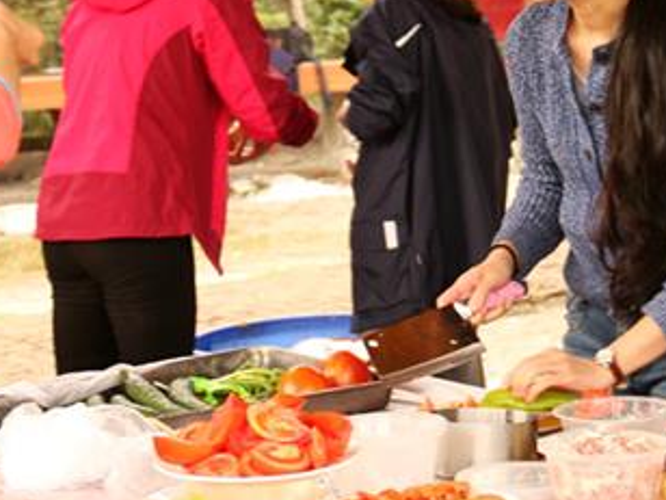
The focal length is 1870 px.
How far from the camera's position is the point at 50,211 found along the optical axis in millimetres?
4883

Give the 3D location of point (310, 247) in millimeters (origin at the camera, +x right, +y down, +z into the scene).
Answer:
(-133, -13, 11200)

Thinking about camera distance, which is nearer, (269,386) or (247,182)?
(269,386)

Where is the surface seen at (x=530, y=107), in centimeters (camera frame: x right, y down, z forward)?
(34, -24, 318)

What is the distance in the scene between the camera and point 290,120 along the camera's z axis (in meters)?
5.06

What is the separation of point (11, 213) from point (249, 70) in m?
7.90

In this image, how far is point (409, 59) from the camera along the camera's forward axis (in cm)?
525

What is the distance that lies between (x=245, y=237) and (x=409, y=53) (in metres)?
6.45

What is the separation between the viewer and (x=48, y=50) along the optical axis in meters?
18.4

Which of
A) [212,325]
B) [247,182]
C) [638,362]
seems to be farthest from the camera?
[247,182]

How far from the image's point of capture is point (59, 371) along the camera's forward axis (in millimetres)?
5088

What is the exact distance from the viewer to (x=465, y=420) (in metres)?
2.66

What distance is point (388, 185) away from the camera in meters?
5.31

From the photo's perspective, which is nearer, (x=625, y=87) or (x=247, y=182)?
(x=625, y=87)

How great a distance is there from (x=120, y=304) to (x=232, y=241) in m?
6.66

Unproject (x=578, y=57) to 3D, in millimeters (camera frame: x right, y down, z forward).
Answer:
(406, -320, 3074)

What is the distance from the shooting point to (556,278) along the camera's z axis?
395 inches

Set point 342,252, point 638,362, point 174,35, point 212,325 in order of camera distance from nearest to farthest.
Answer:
point 638,362, point 174,35, point 212,325, point 342,252

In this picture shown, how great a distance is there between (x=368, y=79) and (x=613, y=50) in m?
2.29

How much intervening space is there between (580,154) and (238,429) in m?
0.95

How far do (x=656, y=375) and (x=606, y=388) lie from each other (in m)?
0.19

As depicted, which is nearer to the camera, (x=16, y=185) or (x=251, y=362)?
(x=251, y=362)

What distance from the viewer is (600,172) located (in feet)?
10.0
